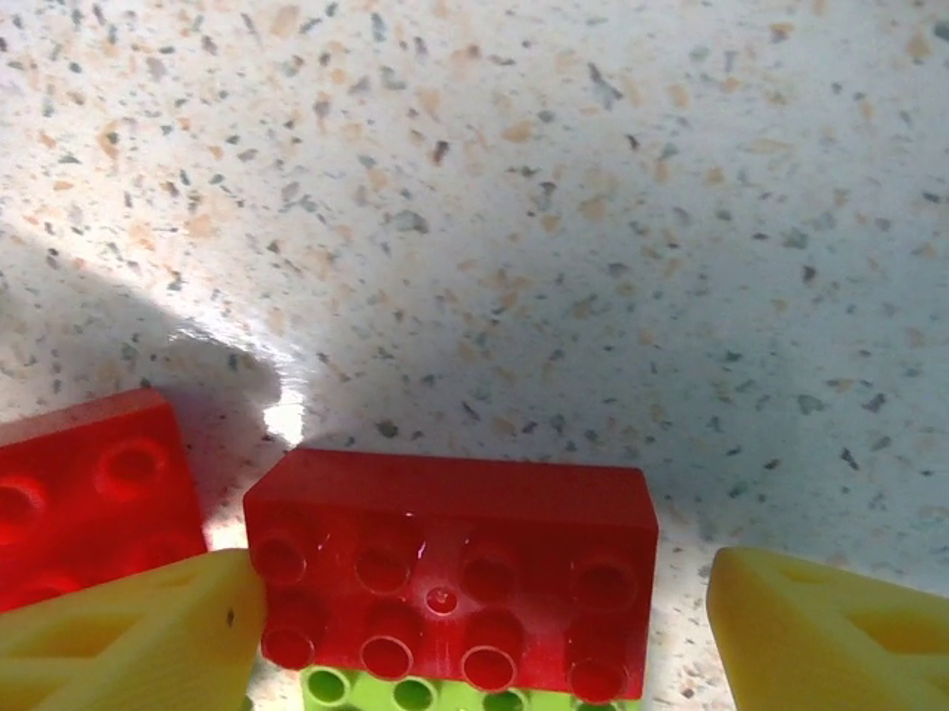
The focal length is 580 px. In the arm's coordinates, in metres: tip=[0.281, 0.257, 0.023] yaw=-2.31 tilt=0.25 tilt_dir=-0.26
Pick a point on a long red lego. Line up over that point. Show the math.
Long red lego: pixel (496, 576)
Going straight down, the gripper lands at: (485, 576)
Error right in the image ≈ 0.002 m
Error up in the image ≈ 0.005 m
Image right, in the arm's axes = (cos(yaw), sin(yaw)) = (cos(-2.31), sin(-2.31)) = (-0.674, -0.739)
Image up, in the arm's axes = (-sin(yaw), cos(yaw)) = (0.739, -0.674)
Move = error right * image right + error up * image up = 0.002 * (-0.674, -0.739) + 0.005 * (0.739, -0.674) = (0.002, -0.005) m
New position = tip + move = (0.281, 0.257) + (0.002, -0.005) = (0.283, 0.252) m
Distance to move = sqrt(0.002^2 + (-0.005)^2) = 0.005 m
Lined up before moving (within 0.02 m)? 0.005 < 0.02, so yes
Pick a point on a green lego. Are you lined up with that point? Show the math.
Green lego: pixel (331, 689)
Going straight down, the gripper lands at: (485, 576)
Error right in the image ≈ -0.028 m
Error up in the image ≈ -0.027 m
Image right, in the arm's axes = (cos(yaw), sin(yaw)) = (cos(-2.31), sin(-2.31)) = (-0.674, -0.739)
Image up, in the arm's axes = (-sin(yaw), cos(yaw)) = (0.739, -0.674)
Move = error right * image right + error up * image up = -0.028 * (-0.674, -0.739) + (-0.027) * (0.739, -0.674) = (-0.001, 0.039) m
New position = tip + move = (0.281, 0.257) + (-0.001, 0.039) = (0.280, 0.296) m
Distance to move = sqrt((-0.001)^2 + 0.039^2) = 0.039 m
Lined up (within 0.02 m)? 0.039 >= 0.02, so no
